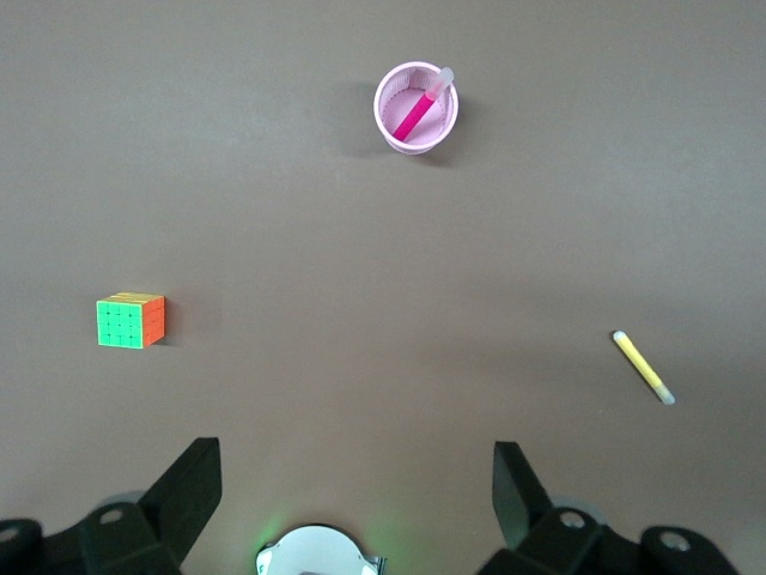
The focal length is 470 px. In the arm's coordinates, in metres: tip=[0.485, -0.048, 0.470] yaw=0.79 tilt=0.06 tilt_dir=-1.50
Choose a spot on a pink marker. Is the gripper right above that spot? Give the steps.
Pink marker: pixel (443, 80)
Going straight down, the gripper lands at: (393, 291)
Error right in the image ≈ 0.060 m
Error up in the image ≈ 0.237 m
Image right, in the arm's axes = (cos(yaw), sin(yaw)) = (cos(0.79), sin(0.79)) = (0.704, 0.710)
Image up, in the arm's axes = (-sin(yaw), cos(yaw)) = (-0.710, 0.704)
Move = error right * image right + error up * image up = 0.060 * (0.704, 0.710) + 0.237 * (-0.710, 0.704) = (-0.126, 0.209) m
New position = tip + move = (0.485, -0.048) + (-0.126, 0.209) = (0.359, 0.161) m
Distance to move = sqrt((-0.126)^2 + 0.209^2) = 0.244 m
Lined up (within 0.02 m)? 0.244 >= 0.02, so no
